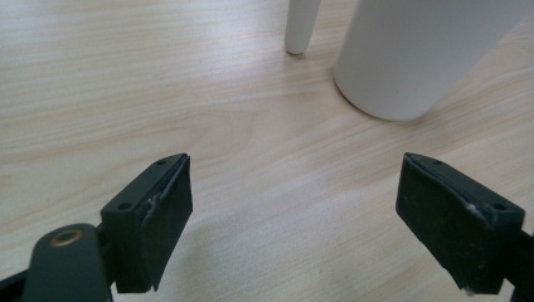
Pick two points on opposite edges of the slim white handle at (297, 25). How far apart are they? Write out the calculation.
Physical size ~ 1.7 cm
Opposite edges: (286, 24), (313, 28)
Size in the image = sqrt((313 - 286)**2 + (28 - 24)**2) = 27 px
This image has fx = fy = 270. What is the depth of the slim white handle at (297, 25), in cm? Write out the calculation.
Depth = focal length * physical size / size in the image = 270 * 1.7 / 27 = 17.0 cm
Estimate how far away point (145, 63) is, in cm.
17.8
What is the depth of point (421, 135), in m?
0.172
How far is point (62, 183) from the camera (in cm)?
13.0
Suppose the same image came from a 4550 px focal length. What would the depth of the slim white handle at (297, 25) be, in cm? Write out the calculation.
Depth = focal length * physical size / size in the image = 4550 * 1.7 / 27 = 286.5 cm
